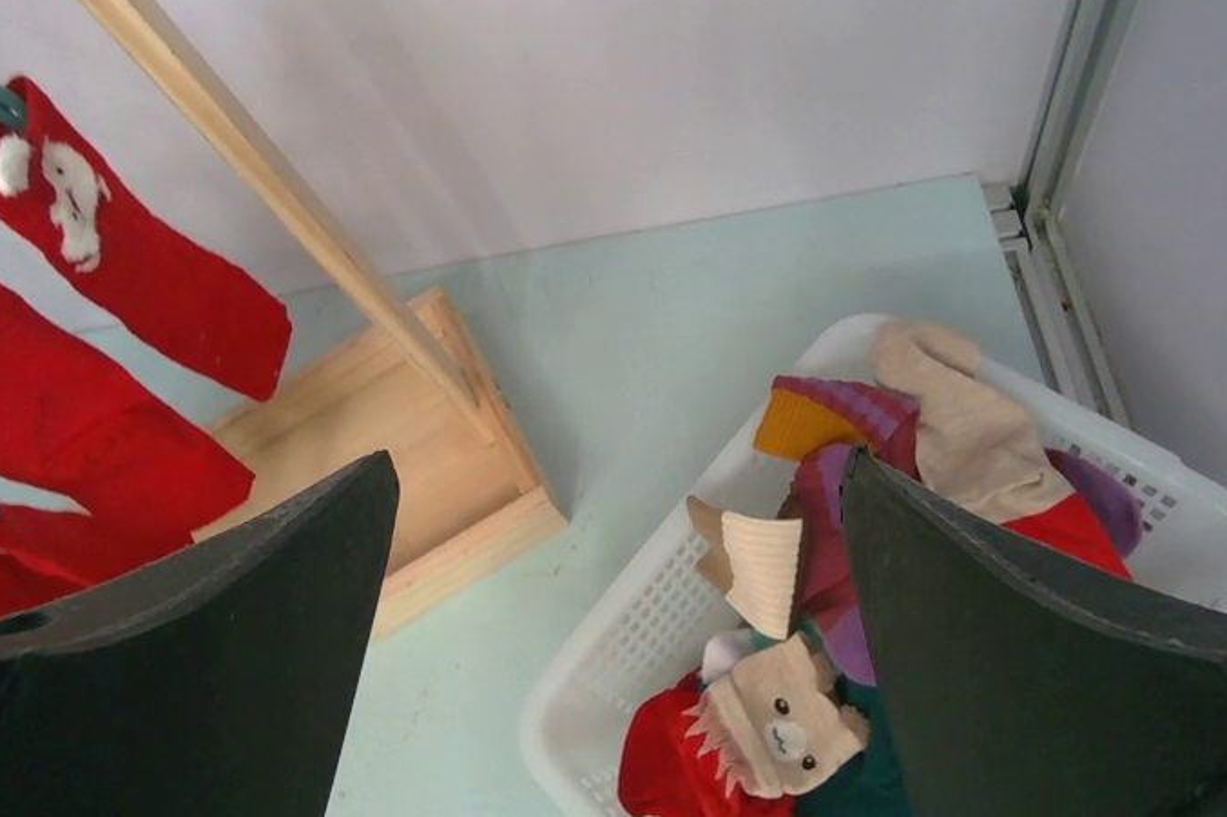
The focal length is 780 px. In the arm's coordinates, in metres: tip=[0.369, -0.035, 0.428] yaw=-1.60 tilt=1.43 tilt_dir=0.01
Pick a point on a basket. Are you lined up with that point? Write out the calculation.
Basket: pixel (1207, 553)
Where the gripper would land, going straight down: (769, 714)
Error right in the image ≈ 0.234 m
Error up in the image ≈ 0.068 m
Image right, in the arm's axes = (cos(yaw), sin(yaw)) = (cos(-1.60), sin(-1.60)) = (-0.029, -1.000)
Image up, in the arm's axes = (-sin(yaw), cos(yaw)) = (1.000, -0.029)
Move = error right · image right + error up · image up = 0.234 · (-0.029, -1.000) + 0.068 · (1.000, -0.029) = (0.061, -0.236) m
New position = tip + move = (0.369, -0.035) + (0.061, -0.236) = (0.430, -0.271) m
Length of the move = √(0.061² + (-0.236)²) = 0.244 m
Lined up (within 0.02 m)? 0.244 ≥ 0.02, so no
